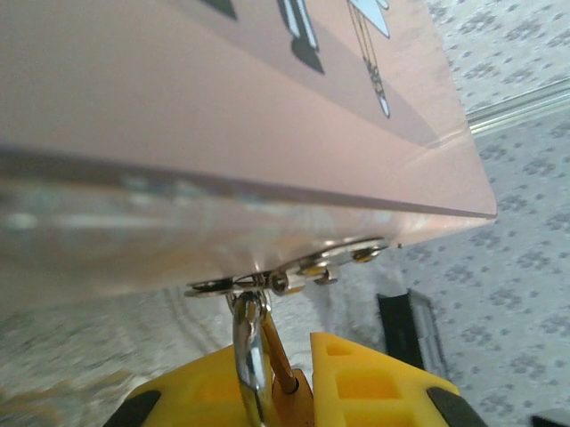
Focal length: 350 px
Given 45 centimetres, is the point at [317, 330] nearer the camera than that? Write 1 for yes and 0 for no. 1
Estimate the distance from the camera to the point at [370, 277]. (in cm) 44.5 centimetres
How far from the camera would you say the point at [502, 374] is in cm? 60.4 centimetres
